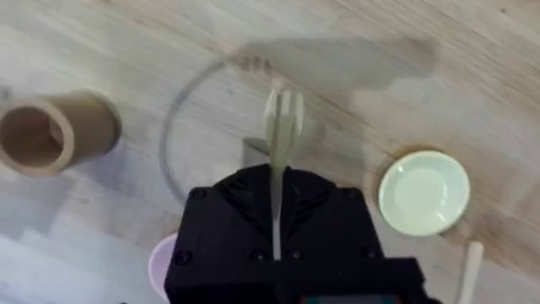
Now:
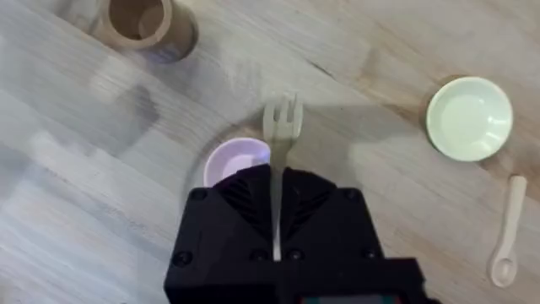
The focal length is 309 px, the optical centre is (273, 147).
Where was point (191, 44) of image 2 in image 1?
[114, 139]
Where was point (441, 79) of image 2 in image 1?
[394, 152]
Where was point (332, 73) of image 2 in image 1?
hidden
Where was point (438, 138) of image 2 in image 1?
[391, 212]
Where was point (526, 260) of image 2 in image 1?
out of view
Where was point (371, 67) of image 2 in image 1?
[317, 144]
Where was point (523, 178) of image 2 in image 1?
[480, 244]
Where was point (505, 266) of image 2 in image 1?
out of view
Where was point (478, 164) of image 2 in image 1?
[435, 232]
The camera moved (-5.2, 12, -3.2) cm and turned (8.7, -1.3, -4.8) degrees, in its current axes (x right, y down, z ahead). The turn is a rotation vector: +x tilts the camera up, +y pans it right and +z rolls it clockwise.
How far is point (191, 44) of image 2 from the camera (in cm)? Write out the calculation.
In image 1: (114, 139)
Lens distortion: small
With the camera's turn undone = (114, 139) rotated by (-8.7, 1.3, 4.8) degrees = (121, 173)
Shift in y = 173 - 44 = 129 px
Pixels from centre = 173 - 147 = 26 px
Depth = (focal length * move down - pixels from centre * move ahead) / shift = (309 * 12 - 26 * (-3.2)) / 129 = (3708 - (-83.2)) / 129 = 3791.2 / 129 = 29.4 cm
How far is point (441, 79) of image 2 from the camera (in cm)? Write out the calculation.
In image 1: (394, 152)
Lens distortion: small
With the camera's turn undone = (394, 152) rotated by (-8.7, 1.3, 4.8) degrees = (401, 210)
Shift in y = 210 - 79 = 131 px
Pixels from centre = 210 - 147 = 63 px
Depth = (focal length * move down - pixels from centre * move ahead) / shift = (309 * 12 - 63 * (-3.2)) / 131 = (3708 - (-201.6)) / 131 = 3909.6 / 131 = 29.8 cm
